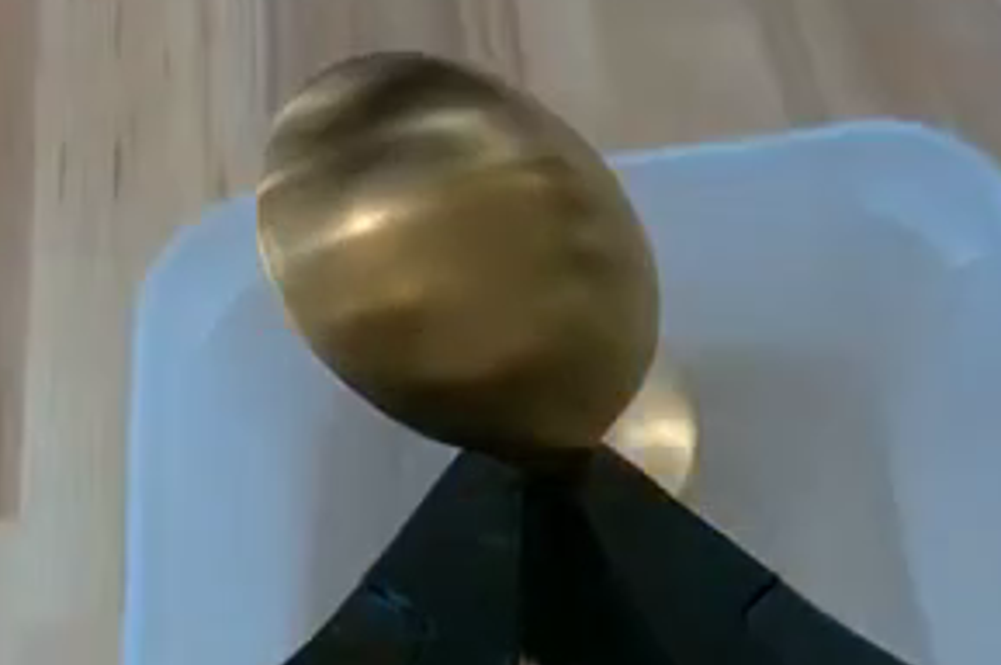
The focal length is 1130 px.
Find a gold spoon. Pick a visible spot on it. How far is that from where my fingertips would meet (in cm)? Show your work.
Where the fingertips would meet: pixel (534, 500), depth ≈ 11.0 cm
Gold spoon: pixel (458, 258), depth ≈ 8.6 cm
Ahead = object depth − fingertip depth = 8.6 − 11.0 = -2.4 cm
Right of the fingertips ≈ -0.8 cm
Down from the fingertips ≈ -2.3 cm
Straight-line distance = √(ahead² + right² + down²) = √((-2.4)² + (-0.8)² + (-2.3)²) = 3.4 cm
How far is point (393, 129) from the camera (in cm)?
8.8
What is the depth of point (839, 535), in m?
0.20
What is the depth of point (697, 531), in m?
0.08
